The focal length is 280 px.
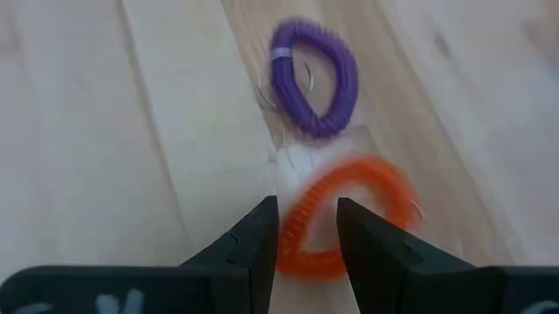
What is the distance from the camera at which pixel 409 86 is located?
133 millimetres

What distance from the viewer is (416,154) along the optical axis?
124 millimetres

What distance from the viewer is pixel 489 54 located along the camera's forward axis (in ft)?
0.479

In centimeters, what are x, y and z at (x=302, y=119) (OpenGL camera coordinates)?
(0.9, 1.6, -11.4)

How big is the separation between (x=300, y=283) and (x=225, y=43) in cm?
10.3

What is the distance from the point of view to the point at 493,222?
0.120 metres

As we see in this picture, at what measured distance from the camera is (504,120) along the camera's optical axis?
0.136 metres

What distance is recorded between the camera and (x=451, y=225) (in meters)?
0.117

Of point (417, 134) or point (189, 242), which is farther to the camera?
point (417, 134)

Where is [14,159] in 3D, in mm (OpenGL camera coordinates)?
(-94, 0, -99)

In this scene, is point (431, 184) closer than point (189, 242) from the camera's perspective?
No

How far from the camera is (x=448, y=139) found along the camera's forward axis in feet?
0.421

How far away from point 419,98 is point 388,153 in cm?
3.4

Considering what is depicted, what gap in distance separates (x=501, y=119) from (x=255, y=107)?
119mm

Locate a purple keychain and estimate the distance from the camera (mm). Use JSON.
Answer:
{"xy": [315, 78], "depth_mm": 126}

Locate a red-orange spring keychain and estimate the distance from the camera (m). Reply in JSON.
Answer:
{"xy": [300, 221], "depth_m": 0.103}

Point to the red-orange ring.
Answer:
(297,240)

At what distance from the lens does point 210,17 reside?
12.7 cm

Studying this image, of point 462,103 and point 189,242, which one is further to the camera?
point 462,103

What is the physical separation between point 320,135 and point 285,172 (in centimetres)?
2.1
